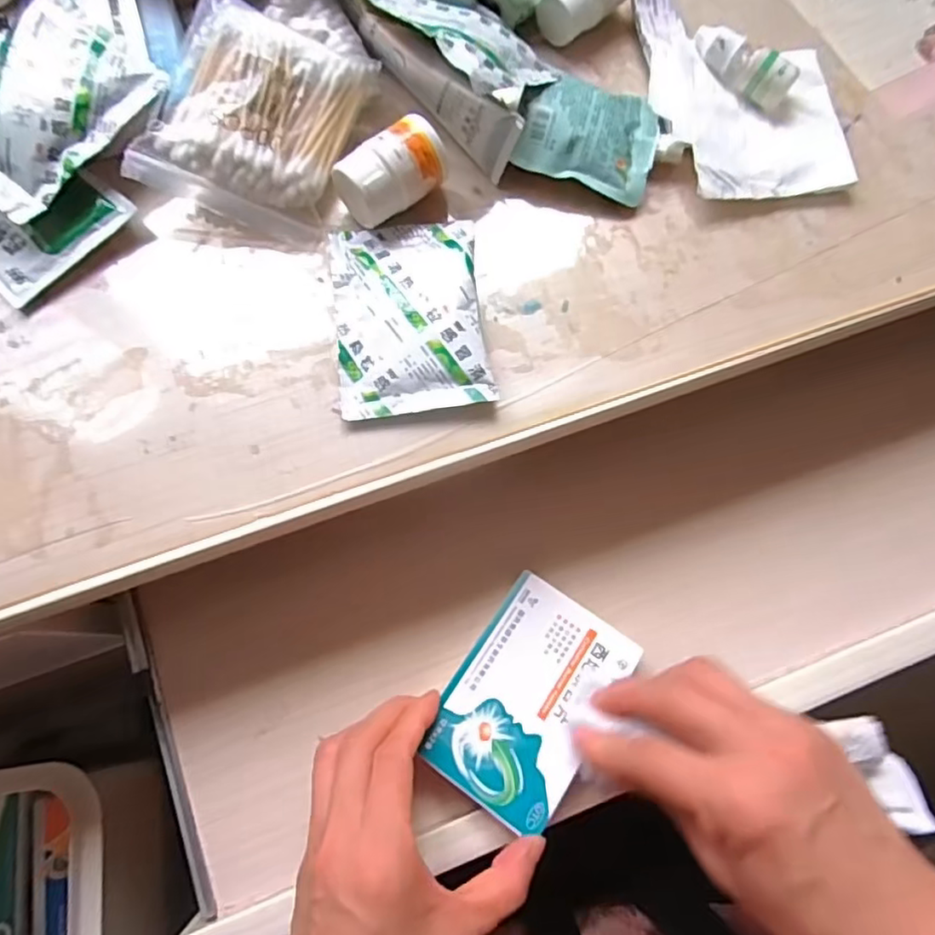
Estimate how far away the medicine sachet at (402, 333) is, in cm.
28.5
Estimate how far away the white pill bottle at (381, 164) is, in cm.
29.0
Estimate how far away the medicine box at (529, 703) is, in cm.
30.8
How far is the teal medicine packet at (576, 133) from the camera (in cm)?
30.9
